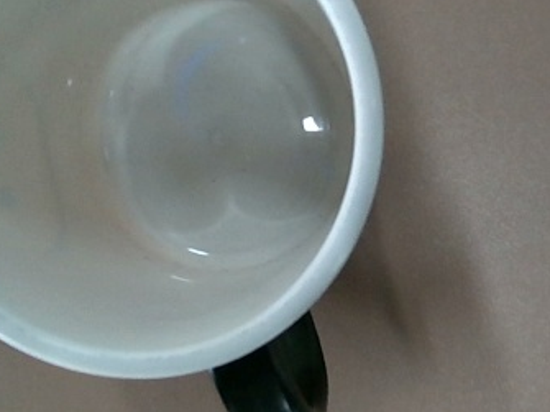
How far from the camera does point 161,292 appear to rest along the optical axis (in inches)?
6.34

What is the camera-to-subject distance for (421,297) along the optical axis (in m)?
0.20

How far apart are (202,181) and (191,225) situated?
1.5 centimetres

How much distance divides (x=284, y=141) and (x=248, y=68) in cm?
2.5

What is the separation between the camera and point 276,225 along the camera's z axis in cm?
20.2

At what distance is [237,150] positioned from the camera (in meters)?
0.20

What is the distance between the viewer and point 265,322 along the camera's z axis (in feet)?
0.40

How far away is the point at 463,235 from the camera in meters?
0.20

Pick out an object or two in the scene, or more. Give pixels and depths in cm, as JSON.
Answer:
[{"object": "white mug", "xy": [125, 110], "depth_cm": 20.8}]

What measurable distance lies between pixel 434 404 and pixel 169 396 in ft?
0.28

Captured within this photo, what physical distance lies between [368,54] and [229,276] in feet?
0.29

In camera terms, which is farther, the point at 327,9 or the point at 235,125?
the point at 235,125

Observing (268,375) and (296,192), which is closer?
(268,375)

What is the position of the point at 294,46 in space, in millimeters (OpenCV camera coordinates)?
(6, -49, 198)

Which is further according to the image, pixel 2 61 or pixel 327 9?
pixel 2 61

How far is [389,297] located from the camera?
0.661ft

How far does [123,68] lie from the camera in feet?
0.67

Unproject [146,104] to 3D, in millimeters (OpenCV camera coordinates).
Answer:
(-40, -32, 207)
